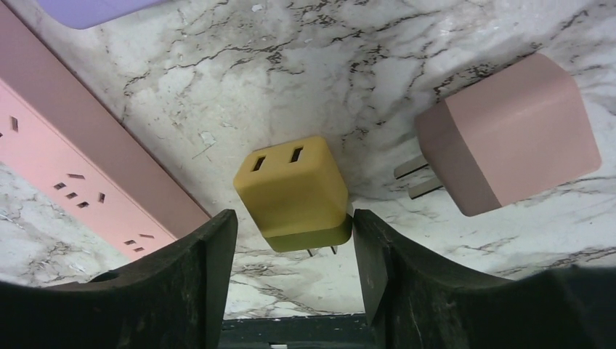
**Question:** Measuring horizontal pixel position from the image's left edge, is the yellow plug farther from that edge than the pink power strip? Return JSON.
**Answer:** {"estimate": "yes"}

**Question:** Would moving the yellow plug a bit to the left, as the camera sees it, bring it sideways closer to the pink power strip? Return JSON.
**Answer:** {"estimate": "yes"}

